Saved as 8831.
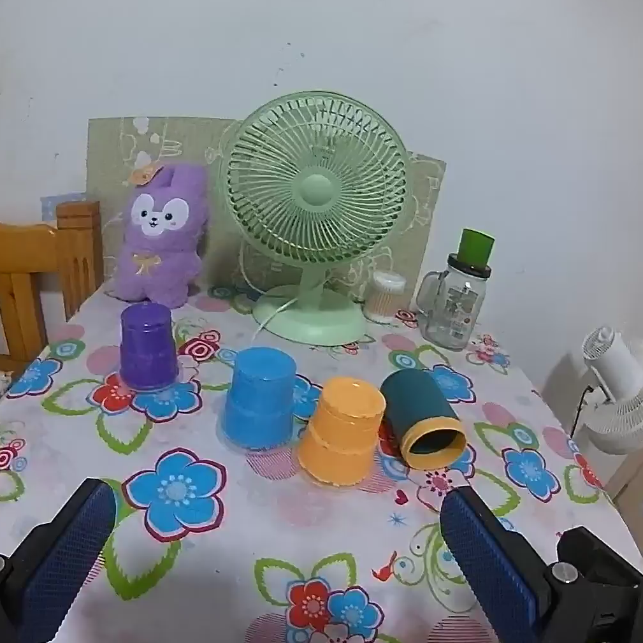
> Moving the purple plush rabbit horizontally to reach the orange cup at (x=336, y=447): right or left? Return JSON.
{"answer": "right"}
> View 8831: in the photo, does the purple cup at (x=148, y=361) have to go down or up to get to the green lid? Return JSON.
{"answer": "up"}
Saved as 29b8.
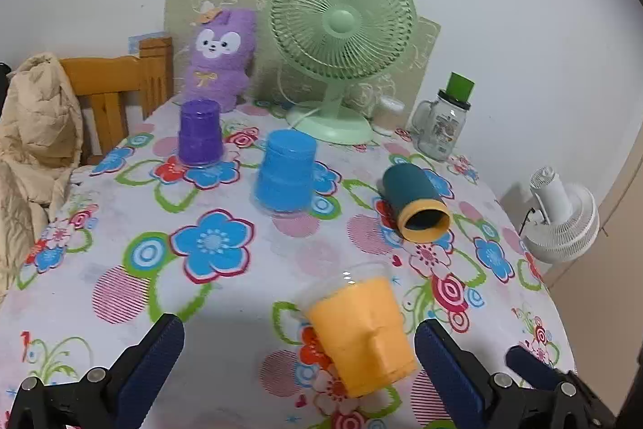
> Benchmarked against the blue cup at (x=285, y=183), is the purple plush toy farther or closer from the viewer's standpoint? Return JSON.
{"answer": "farther"}
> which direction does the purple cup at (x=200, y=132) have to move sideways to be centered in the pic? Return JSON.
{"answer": "right"}
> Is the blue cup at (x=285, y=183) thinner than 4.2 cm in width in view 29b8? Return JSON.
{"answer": false}
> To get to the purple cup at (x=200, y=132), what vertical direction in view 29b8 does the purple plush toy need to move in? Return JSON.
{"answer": "down"}
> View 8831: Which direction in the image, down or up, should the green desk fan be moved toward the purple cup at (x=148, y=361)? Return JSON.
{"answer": "down"}
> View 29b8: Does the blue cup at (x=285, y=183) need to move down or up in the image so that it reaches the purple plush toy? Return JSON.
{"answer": "up"}
